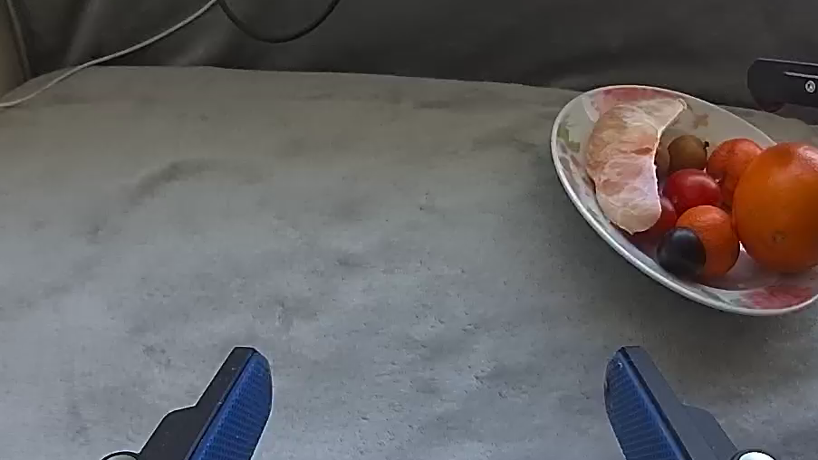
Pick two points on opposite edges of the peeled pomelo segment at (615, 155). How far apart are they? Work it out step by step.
Actual size ≈ 3.9 cm
Edge pixels: (581, 148), (655, 165)
Apparent size = sqrt((655 - 581)^2 + (165 - 148)^2) = 76 px
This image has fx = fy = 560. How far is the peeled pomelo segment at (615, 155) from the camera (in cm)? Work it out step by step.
Depth = focal length * actual size / apparent size = 560 * 3.9 / 76 = 28.7 cm
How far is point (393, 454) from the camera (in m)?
0.18
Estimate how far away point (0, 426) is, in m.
0.15
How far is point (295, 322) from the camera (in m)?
0.22
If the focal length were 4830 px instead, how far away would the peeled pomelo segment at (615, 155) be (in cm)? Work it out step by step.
Depth = focal length * actual size / apparent size = 4830 * 3.9 / 76 = 247.9 cm
